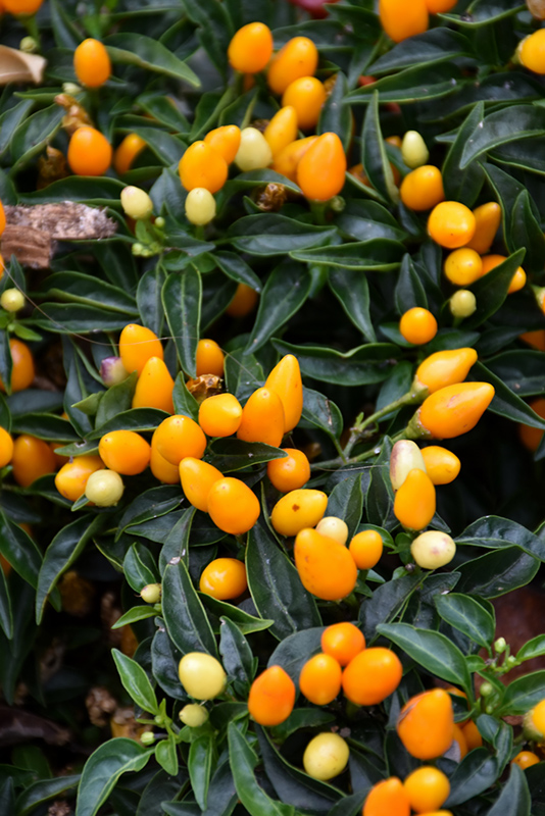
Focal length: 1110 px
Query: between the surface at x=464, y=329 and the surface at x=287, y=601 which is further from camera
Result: The more distant is the surface at x=464, y=329.
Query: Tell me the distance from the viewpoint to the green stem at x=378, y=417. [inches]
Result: That's 11.1 inches.
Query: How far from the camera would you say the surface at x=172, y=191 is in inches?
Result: Depth: 11.6 inches.
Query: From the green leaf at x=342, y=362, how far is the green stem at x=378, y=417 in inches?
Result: My estimate is 0.7 inches.
